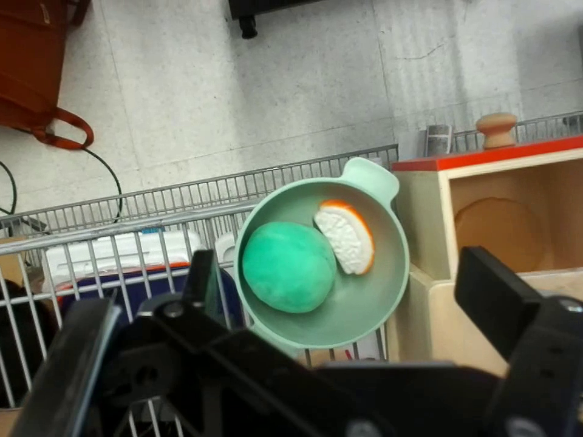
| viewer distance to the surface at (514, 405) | 0.076 m |
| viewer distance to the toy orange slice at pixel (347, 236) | 0.319 m |
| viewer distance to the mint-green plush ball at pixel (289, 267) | 0.288 m |
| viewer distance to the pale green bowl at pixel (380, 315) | 0.312 m |
